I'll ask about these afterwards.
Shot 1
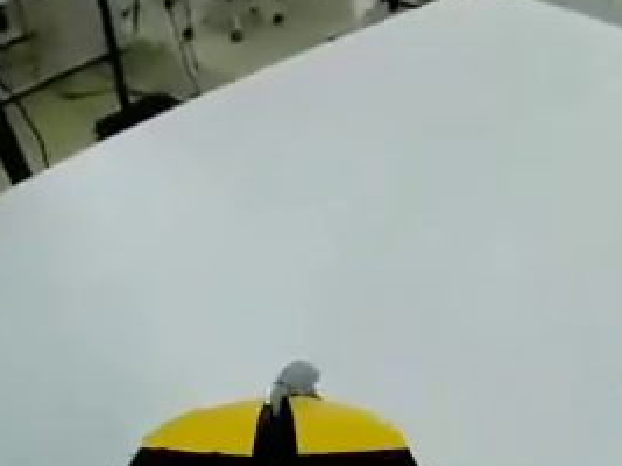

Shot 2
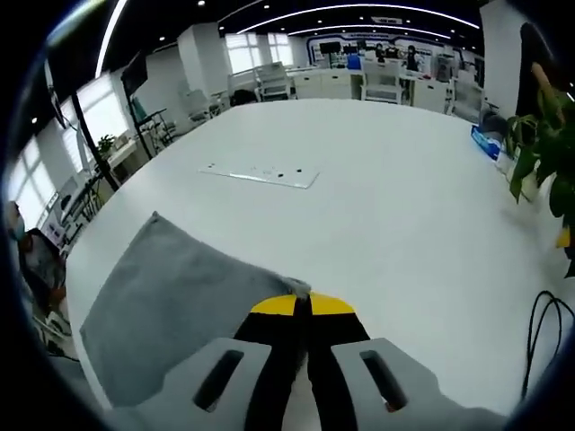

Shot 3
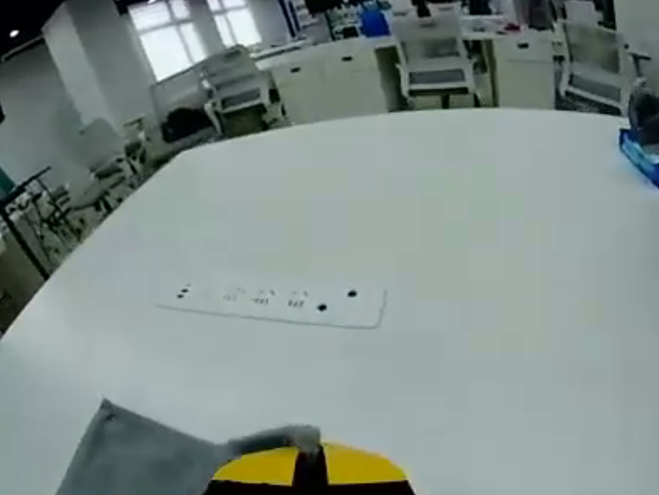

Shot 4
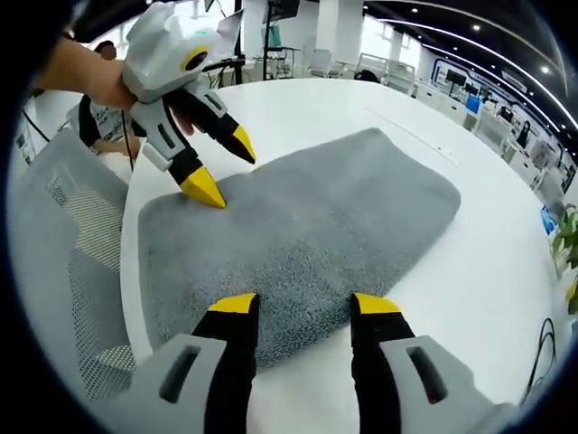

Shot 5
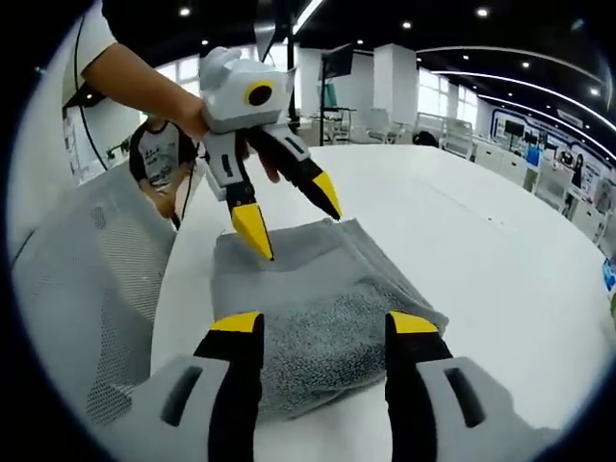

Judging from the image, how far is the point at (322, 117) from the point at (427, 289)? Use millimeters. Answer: The segment joining the point at (322, 117) and the point at (427, 289) has a length of 2029 mm.
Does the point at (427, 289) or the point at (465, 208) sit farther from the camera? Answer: Of the point at (427, 289) and the point at (465, 208), the one farther from the camera is the point at (465, 208).
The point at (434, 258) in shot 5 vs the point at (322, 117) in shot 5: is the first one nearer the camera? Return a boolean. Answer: True
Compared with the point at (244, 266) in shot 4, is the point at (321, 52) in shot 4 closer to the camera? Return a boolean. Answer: False
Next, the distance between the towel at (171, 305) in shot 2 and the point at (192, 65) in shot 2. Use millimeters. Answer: The estimated distance from the point at (192, 65) in shot 2 to the towel at (171, 305) in shot 2 is 4602 mm.
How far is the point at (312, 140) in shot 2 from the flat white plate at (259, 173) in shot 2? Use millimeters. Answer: Between the point at (312, 140) in shot 2 and the flat white plate at (259, 173) in shot 2, the distance is 161 mm.
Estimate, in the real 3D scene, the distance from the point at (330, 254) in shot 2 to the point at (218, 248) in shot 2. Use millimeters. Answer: The straight-line distance between the point at (330, 254) in shot 2 and the point at (218, 248) in shot 2 is 151 mm.
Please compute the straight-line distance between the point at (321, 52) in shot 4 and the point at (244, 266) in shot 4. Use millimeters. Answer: A straight line from the point at (321, 52) in shot 4 to the point at (244, 266) in shot 4 would be 3790 mm long.
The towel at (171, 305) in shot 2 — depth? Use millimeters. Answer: From the lens, the towel at (171, 305) in shot 2 is about 166 mm away.
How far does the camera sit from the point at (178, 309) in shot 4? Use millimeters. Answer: The point at (178, 309) in shot 4 is at a depth of 107 mm.
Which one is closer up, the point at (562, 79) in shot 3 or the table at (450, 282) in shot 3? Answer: From the camera's viewpoint, the closer of the point at (562, 79) in shot 3 and the table at (450, 282) in shot 3 is the table at (450, 282) in shot 3.
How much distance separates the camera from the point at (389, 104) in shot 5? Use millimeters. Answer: The distance between the lens and the point at (389, 104) in shot 5 is 3487 mm.
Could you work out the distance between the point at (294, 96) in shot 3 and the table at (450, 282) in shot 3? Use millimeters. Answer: In the real scene, the point at (294, 96) in shot 3 and the table at (450, 282) in shot 3 are separated by 2487 mm, point to point.
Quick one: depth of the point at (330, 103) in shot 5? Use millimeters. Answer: The point at (330, 103) in shot 5 appears at a camera distance of 1731 mm.
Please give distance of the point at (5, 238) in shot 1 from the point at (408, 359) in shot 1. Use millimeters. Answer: Measured point to point, the point at (5, 238) in shot 1 and the point at (408, 359) in shot 1 are 309 mm apart.
